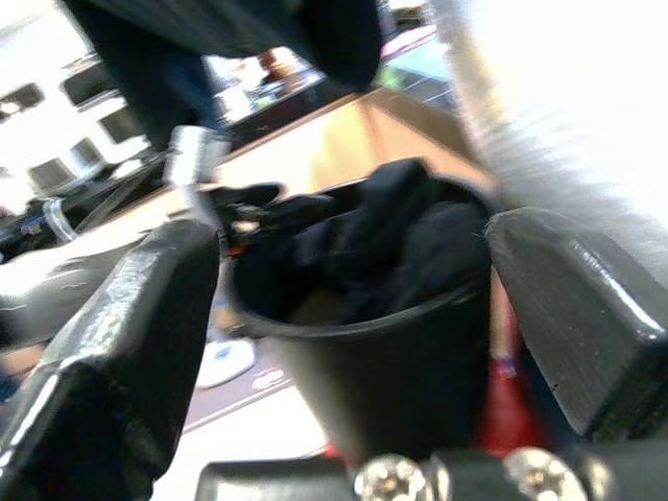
Operator: Compute the depth of the spot at pixel x=621, y=124 in camera coordinates.
A) 0.085 m
B) 0.185 m
C) 0.402 m
D) 0.874 m
Robot: B
Operator: Compute the depth of the spot at pixel x=247, y=264 in camera coordinates.
A) 0.298 m
B) 0.440 m
Robot: B
Operator: If you stretched a string from the spot at pixel x=631, y=123 straight to the spot at pixel x=60, y=249, how long would it be?
A) 0.335 m
B) 0.172 m
Robot: A
Operator: distance from camera to the spot at pixel x=631, y=123?
A) 0.089 m
B) 0.719 m
C) 0.359 m
D) 0.179 m
Robot: D
Operator: Relative to the camera, is the spot at pixel x=245, y=213 farther off than the spot at pixel x=605, y=310?
A) No
B) Yes
Robot: B
Operator: Report the depth value at the spot at pixel x=595, y=24.
A) 0.174 m
B) 0.103 m
C) 0.060 m
D) 0.035 m
Robot: A
Operator: what depth is the spot at pixel x=60, y=249 at
A) 0.279 m
B) 0.145 m
Robot: A
